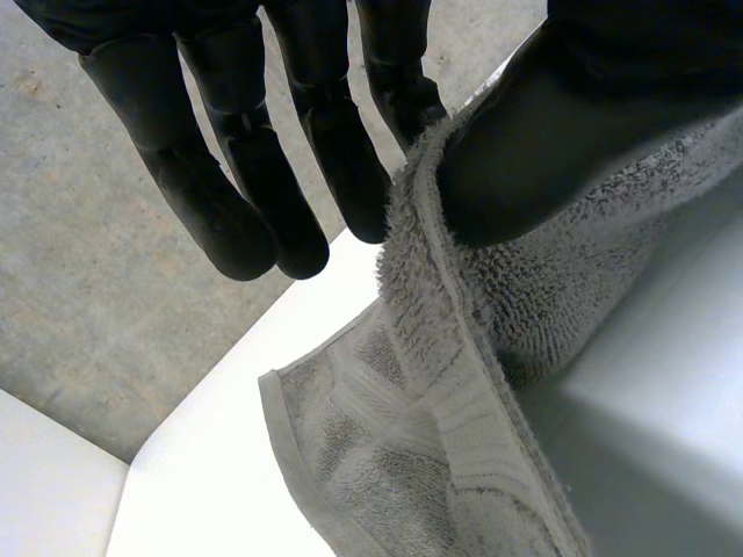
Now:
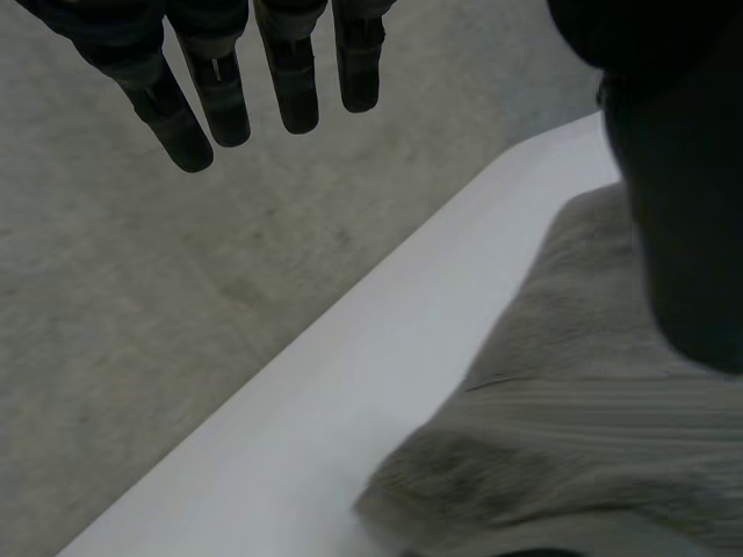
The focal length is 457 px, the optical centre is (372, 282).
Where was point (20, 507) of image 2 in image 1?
[214, 301]
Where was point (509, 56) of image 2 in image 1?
out of view
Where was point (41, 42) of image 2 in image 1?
out of view
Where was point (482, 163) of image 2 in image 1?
out of view
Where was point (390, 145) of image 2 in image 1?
out of view
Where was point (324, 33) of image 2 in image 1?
out of view
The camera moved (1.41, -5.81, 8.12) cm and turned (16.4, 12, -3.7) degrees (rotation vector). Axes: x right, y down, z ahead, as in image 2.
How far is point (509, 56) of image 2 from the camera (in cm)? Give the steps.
Same point in image 1: out of view, so can't triangulate
Depth: about 95.5 cm
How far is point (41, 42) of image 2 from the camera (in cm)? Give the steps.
Same point in image 1: out of view, so can't triangulate
Depth: about 52.4 cm
